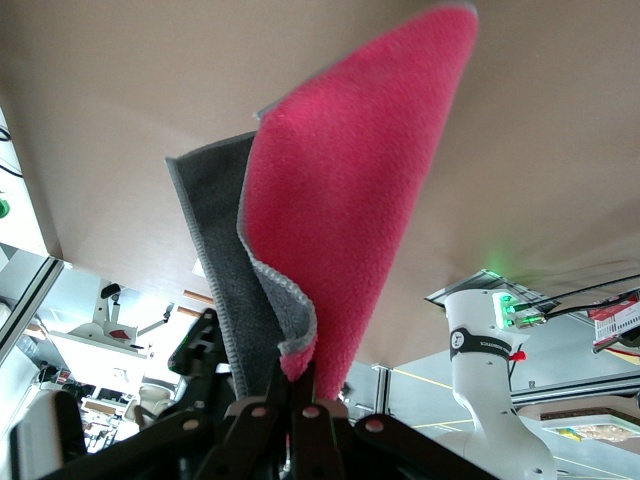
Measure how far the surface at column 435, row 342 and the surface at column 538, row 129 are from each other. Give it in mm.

804 mm

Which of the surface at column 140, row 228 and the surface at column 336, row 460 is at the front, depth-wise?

the surface at column 336, row 460

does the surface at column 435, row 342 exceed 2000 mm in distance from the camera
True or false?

false

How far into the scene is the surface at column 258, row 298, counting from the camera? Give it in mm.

178 mm

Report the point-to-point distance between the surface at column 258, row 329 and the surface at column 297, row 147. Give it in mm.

91 mm

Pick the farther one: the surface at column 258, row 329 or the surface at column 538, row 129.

the surface at column 538, row 129

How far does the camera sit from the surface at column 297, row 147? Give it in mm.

195 mm

